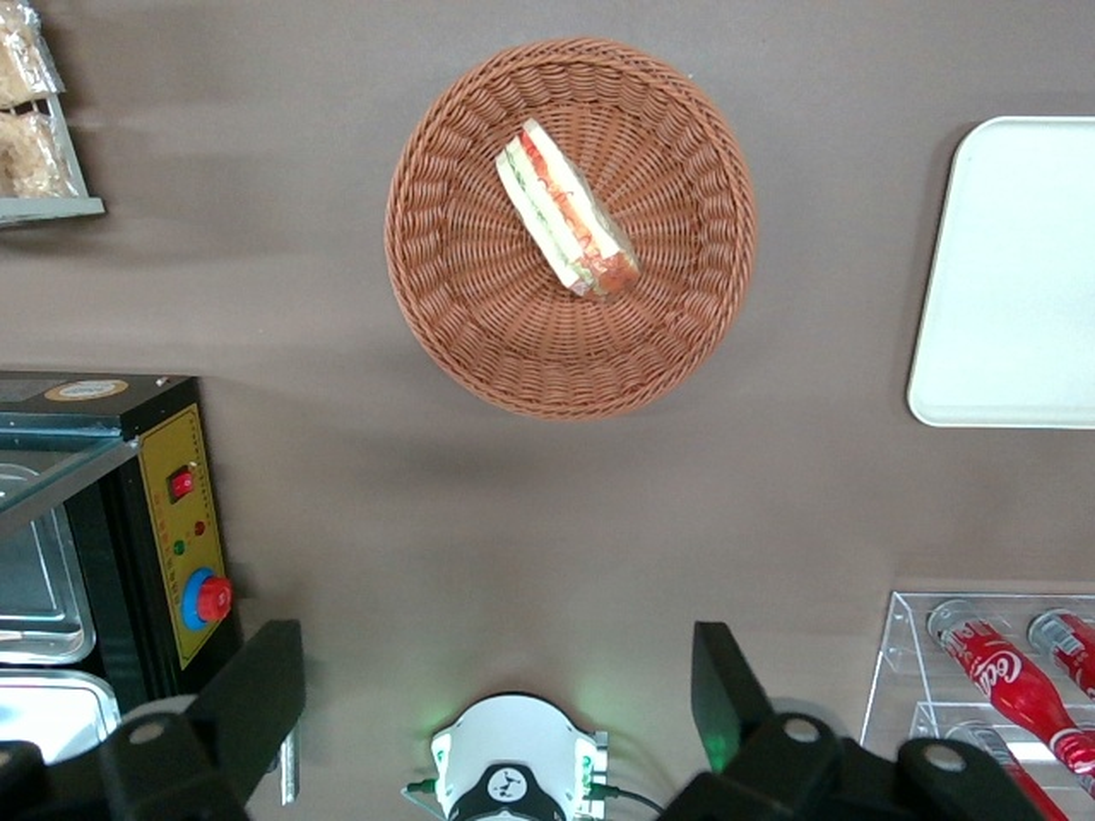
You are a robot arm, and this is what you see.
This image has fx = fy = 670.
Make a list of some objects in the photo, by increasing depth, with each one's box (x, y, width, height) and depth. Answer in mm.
1. wrapped sandwich: [496, 120, 142, 179]; 456 mm
2. gray rack: [0, 94, 104, 133]; 498 mm
3. black toaster oven: [0, 371, 243, 370]; 552 mm
4. round wicker basket: [385, 39, 370, 380]; 581 mm
5. red soda bottle: [927, 599, 168, 176]; 582 mm
6. white tray: [909, 116, 186, 312]; 593 mm
7. clear plastic bin: [861, 592, 234, 227]; 728 mm

